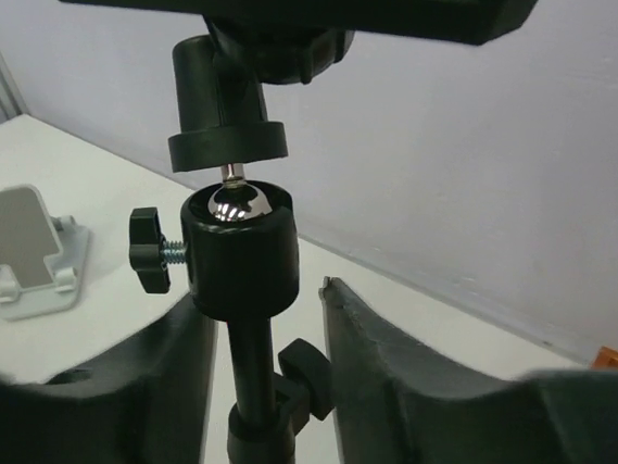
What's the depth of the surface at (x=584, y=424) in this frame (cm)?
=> About 3.3 cm from the camera.
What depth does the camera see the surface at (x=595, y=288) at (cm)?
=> Roughly 30.9 cm from the viewpoint.
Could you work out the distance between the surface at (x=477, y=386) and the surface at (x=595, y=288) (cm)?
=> Around 29.4 cm, point to point.
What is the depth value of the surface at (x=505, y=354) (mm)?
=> It's roughly 335 mm from the lens.
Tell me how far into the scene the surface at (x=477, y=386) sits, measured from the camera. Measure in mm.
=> Roughly 62 mm from the viewpoint.
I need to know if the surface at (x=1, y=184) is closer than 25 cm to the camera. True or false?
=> False.
